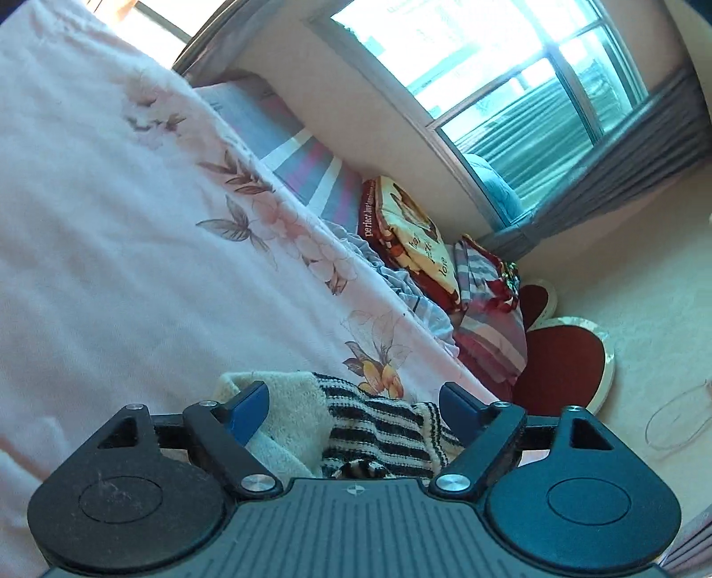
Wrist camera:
Measure how far the red headboard @ x=561, y=360 and the spot at x=535, y=381 are from each other. I need it in m.
Answer:
0.18 meters
Check whether the camera can see a pink floral bedsheet. Reply YES or NO.
Answer:
YES
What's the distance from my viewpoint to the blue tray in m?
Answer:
Blue tray not visible
Camera distance of the striped cushion @ x=485, y=328 in m?
Answer:
1.30 meters
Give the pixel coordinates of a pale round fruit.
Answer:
No pale round fruit in this image
